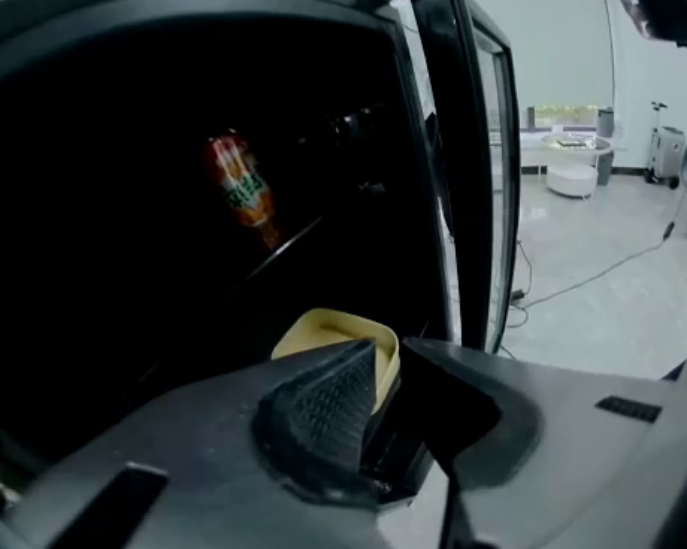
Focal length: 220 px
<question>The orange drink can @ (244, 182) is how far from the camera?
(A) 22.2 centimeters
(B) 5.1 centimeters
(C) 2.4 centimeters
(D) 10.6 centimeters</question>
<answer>A</answer>
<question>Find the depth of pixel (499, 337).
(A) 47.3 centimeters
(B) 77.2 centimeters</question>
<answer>B</answer>
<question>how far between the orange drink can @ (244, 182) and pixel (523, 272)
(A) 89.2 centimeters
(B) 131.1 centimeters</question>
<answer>B</answer>
